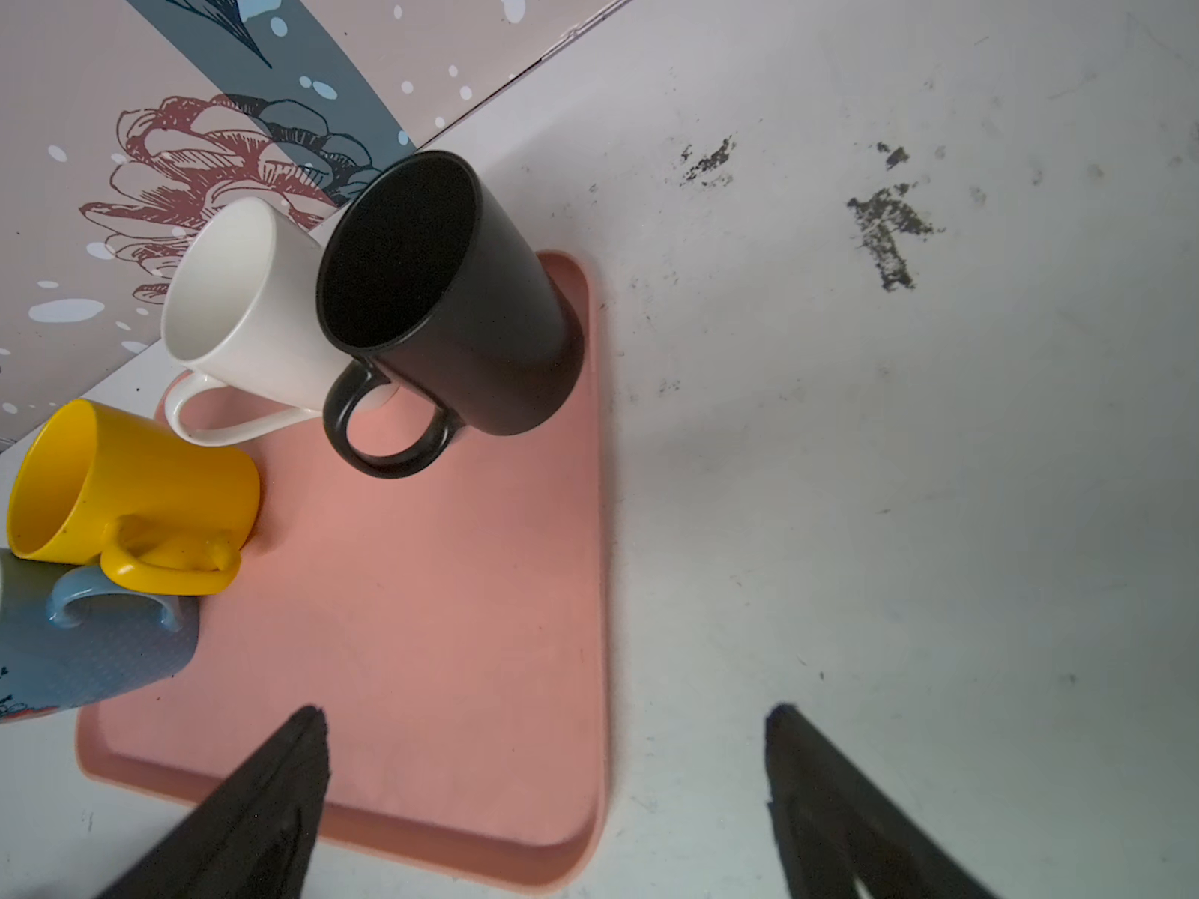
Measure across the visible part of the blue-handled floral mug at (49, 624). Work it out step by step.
Physical size ≈ 7.4 cm
Opposite edges: (43, 562), (58, 710)
Size in the image = √((58 - 43)² + (710 - 562)²) = 149 px
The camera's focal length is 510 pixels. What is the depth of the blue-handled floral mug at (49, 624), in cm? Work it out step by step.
Distance from the camera = focal length × physical size / size in the image = 510 × 7.4 / 149 = 25.3 cm
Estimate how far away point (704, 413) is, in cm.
22.3
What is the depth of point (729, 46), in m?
0.272
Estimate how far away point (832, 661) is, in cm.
17.8
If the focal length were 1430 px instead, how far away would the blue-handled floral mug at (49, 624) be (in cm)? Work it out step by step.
Distance from the camera = focal length × physical size / size in the image = 1430 × 7.4 / 149 = 71.0 cm
